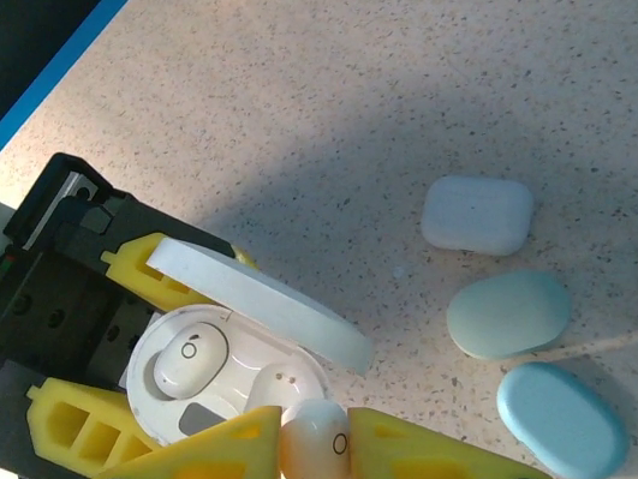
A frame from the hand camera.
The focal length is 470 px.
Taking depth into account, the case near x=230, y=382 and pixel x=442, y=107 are 26.0 cm apart.
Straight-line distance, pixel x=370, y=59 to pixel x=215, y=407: 30.9 cm.
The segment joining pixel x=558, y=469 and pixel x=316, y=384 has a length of 15.1 cm.
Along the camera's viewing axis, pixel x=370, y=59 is 36.2 cm out.
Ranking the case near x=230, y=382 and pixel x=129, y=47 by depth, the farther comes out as pixel x=129, y=47.
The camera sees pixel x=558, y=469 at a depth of 20.6 cm.
